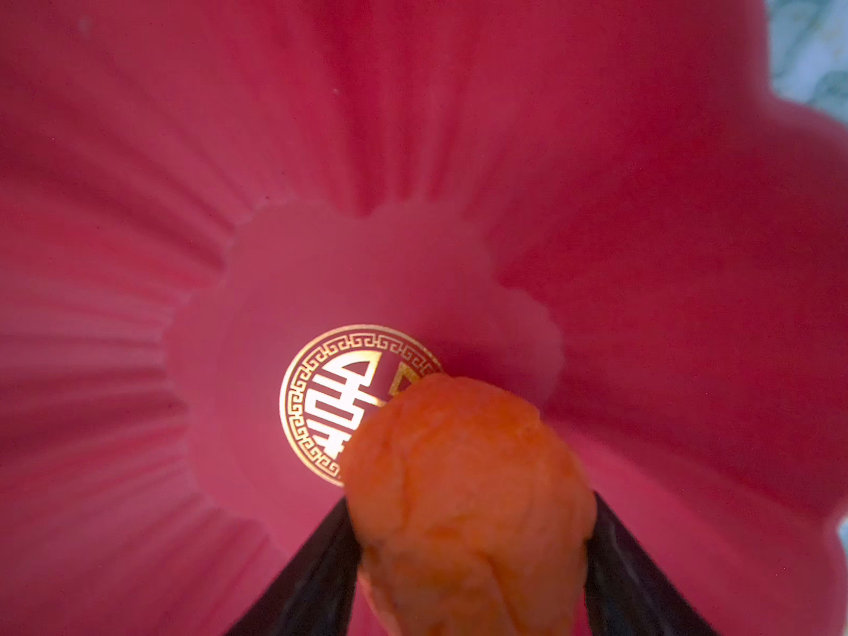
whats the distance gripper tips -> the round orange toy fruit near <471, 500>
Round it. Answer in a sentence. Distance is 3 centimetres.
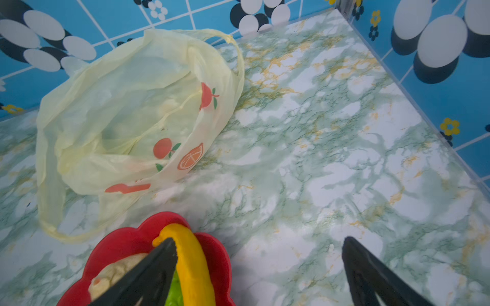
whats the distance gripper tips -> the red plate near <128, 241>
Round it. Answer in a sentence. Distance is 26 centimetres.
